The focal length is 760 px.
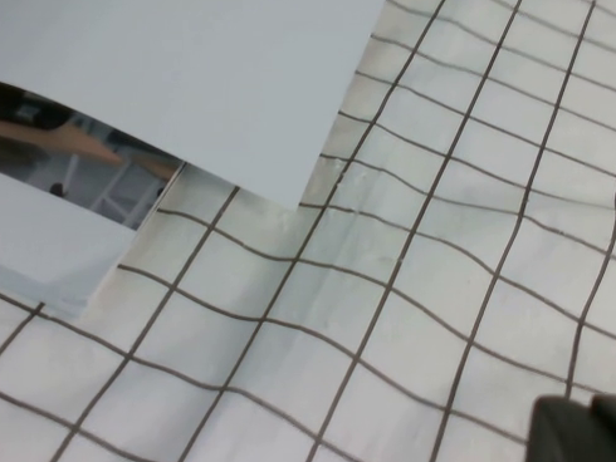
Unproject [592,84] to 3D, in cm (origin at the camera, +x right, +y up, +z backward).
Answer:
(18.4, 9.5, -50.8)

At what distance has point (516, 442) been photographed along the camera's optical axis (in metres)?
0.34

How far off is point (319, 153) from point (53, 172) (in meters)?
0.14

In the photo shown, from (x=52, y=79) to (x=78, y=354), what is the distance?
15.3 centimetres

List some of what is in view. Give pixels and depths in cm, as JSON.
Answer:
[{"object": "printed sheet", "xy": [19, 107], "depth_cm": 39.9}]

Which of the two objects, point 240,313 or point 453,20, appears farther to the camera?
point 453,20

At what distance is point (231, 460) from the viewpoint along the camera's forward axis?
0.31 m

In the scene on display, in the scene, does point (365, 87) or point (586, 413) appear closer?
point (586, 413)

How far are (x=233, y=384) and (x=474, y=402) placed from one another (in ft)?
0.36

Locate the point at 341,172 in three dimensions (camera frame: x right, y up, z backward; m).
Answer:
(0.018, 0.032, -0.420)

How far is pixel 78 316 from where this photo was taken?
336 millimetres

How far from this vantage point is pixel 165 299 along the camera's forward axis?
35.1 centimetres

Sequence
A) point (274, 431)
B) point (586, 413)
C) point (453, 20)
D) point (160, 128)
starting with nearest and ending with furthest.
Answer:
point (586, 413) < point (274, 431) < point (160, 128) < point (453, 20)

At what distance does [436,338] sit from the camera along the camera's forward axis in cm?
36.2

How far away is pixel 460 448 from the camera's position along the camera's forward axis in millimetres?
331

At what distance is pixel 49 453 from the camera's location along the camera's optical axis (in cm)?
29.7

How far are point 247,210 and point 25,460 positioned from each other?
0.16 meters

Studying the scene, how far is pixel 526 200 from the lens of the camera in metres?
0.43
